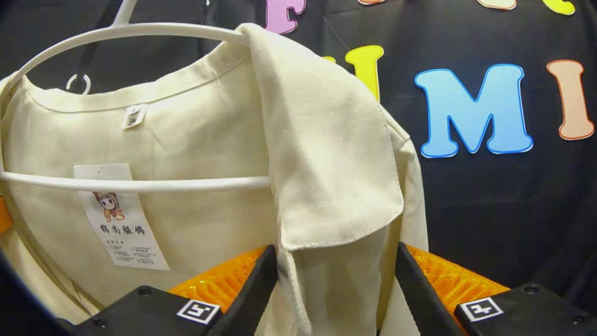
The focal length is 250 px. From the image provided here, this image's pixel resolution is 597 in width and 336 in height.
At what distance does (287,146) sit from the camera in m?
0.107

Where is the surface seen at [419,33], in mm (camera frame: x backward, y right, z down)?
(-580, 364, -472)

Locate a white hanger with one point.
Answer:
[96, 35]

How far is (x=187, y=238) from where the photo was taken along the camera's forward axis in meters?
0.147

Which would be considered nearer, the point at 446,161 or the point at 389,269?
the point at 389,269

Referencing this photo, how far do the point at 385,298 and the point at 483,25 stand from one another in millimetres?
859

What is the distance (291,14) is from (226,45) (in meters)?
0.895

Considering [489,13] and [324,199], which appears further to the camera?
[489,13]

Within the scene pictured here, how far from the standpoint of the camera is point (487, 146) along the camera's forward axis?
1.780 feet

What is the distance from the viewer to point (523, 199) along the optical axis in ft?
1.655

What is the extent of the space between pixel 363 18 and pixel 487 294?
873 mm

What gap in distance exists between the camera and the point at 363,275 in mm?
147

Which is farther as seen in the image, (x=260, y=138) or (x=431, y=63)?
(x=431, y=63)

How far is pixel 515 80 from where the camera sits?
18.16 inches

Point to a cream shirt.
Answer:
(196, 131)

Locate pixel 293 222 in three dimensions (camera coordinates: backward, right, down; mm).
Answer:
(-102, -3, 26)

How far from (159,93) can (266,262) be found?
12.6cm

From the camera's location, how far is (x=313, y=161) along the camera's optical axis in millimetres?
104

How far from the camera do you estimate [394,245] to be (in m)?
0.153
